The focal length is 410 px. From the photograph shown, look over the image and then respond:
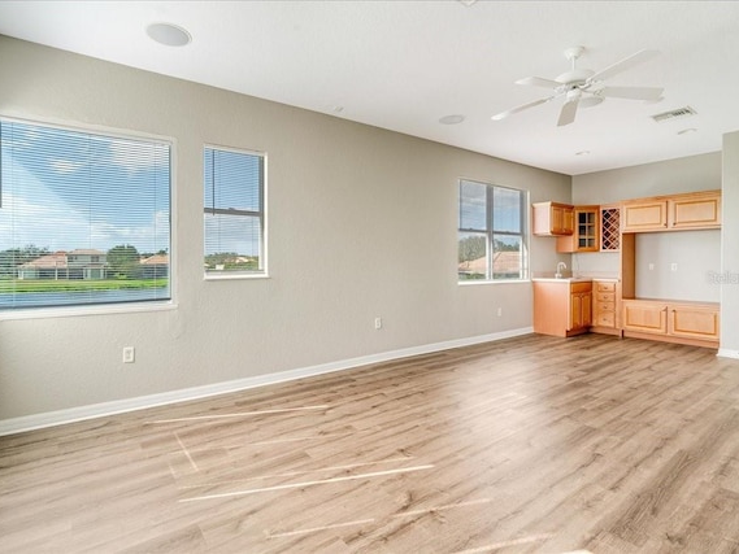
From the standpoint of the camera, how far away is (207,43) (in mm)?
3053

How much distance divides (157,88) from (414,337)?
395 centimetres

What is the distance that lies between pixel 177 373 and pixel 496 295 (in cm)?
477

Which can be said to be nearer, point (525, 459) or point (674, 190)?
point (525, 459)

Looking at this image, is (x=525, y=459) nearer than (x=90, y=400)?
Yes

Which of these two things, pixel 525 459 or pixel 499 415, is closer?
pixel 525 459

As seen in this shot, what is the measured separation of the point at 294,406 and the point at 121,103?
291 centimetres

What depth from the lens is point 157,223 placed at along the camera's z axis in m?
3.58

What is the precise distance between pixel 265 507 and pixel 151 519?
21.6 inches

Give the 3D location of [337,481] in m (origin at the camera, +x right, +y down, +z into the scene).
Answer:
(-0.19, 1.17, 2.35)

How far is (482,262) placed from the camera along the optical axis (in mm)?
6615

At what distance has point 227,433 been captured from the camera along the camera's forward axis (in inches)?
117

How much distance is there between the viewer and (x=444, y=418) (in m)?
3.29

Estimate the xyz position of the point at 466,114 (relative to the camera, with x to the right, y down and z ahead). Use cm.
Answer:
(108, -180, 463)

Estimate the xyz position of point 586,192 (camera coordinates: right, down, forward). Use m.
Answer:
(4.02, -1.56, 7.82)

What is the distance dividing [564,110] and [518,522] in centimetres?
309

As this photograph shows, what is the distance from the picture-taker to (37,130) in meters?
3.05

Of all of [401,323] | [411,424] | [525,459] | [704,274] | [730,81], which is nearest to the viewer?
[525,459]

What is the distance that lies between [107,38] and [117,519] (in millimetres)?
3158

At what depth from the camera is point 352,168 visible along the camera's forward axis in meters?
4.80

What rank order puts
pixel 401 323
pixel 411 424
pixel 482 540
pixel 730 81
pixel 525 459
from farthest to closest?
pixel 401 323, pixel 730 81, pixel 411 424, pixel 525 459, pixel 482 540

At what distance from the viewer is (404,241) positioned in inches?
210

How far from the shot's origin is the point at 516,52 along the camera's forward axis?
128 inches
